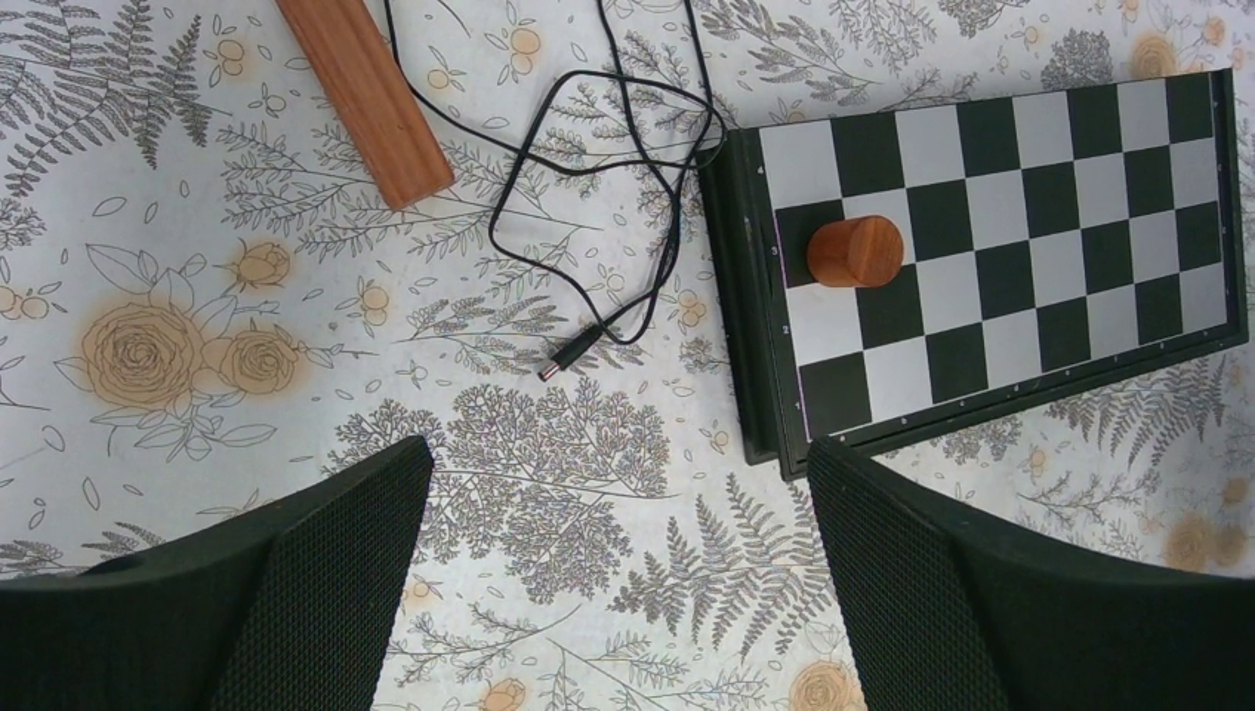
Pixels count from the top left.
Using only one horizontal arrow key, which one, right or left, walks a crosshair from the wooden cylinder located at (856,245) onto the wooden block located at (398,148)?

Left.

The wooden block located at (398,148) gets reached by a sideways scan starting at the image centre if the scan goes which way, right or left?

Left.

